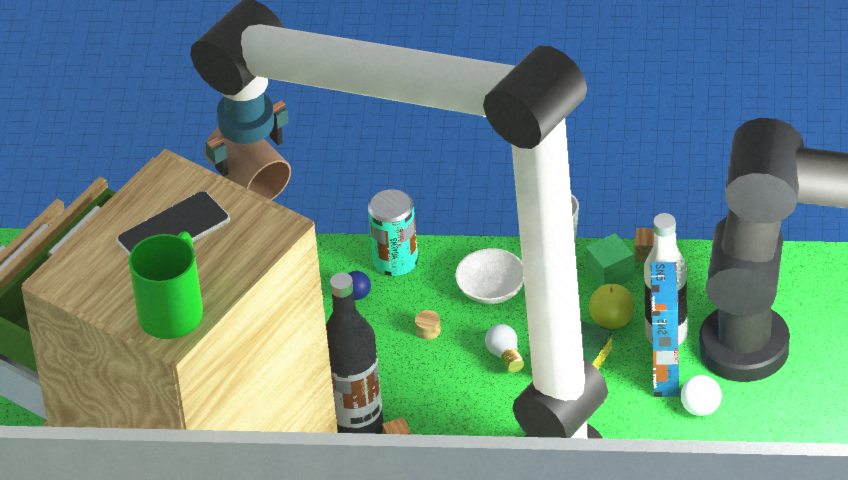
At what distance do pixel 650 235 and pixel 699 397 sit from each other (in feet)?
1.087

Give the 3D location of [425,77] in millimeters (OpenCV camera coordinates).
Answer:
(2, -208, 4939)

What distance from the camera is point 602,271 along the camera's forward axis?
556.0cm

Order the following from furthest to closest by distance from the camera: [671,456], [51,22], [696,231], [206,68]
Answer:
1. [51,22]
2. [696,231]
3. [206,68]
4. [671,456]

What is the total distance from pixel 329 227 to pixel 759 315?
52.55 inches

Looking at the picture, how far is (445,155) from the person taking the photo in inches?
262.40

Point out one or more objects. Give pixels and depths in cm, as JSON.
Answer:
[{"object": "can", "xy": [393, 232], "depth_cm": 555.8}, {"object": "ball", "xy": [701, 395], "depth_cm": 537.3}]

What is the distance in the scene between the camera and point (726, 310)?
536.0 cm

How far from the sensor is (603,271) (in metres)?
5.556

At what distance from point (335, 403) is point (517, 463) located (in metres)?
0.533

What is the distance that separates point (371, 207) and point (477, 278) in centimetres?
19.2

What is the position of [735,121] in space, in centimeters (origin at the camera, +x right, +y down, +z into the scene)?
(53.9, -20.5, 668.1)

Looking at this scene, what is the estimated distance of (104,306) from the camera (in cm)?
496.0

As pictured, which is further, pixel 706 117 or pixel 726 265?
pixel 706 117

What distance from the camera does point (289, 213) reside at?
5.055 meters

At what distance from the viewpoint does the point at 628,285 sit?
18.346ft

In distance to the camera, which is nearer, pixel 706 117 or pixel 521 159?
pixel 521 159

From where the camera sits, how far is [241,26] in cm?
517.1
